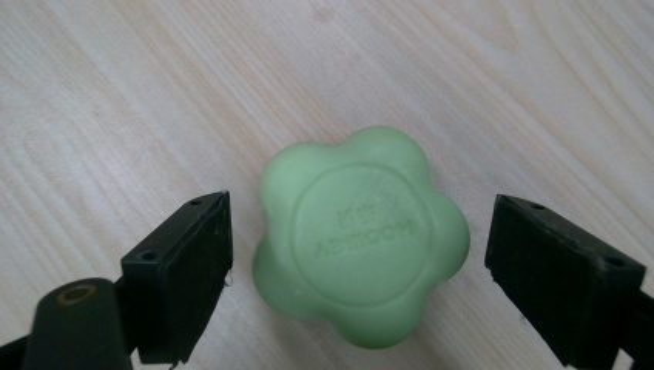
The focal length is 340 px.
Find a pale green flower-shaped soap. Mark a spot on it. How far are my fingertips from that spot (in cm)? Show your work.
Where the fingertips would meet: at (352, 204), depth: about 11.2 cm
Pale green flower-shaped soap: at (366, 239), depth: about 9.1 cm
Ahead = object depth - fingertip depth = 9.1 - 11.2 = -2.1 cm
Right of the fingertips: about 0.2 cm
Down from the fingertips: about 0.8 cm
Total distance = sqrt(ahead^2 + right^2 + down^2) = sqrt((-2.1)^2 + 0.2^2 + 0.8^2) = 2.3 cm
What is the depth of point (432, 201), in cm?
9.5
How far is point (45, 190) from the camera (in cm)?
12.3
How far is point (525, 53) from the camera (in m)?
0.14
